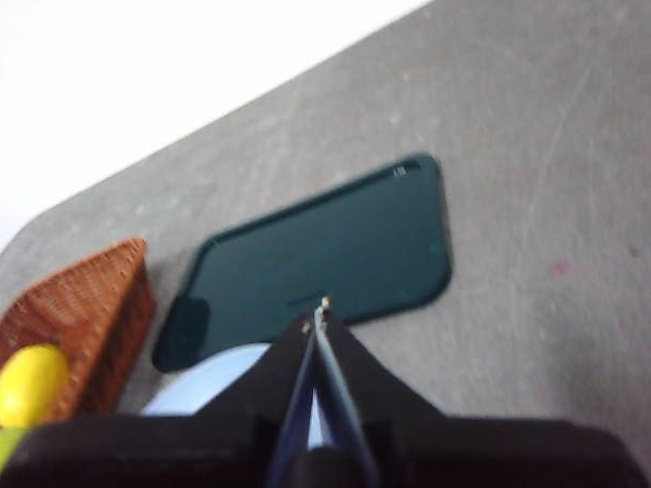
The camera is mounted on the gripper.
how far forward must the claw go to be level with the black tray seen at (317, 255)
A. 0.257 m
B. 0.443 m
A
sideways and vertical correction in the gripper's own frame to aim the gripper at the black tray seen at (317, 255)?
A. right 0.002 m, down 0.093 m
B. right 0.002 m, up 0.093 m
A
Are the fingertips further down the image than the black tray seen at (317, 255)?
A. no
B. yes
B
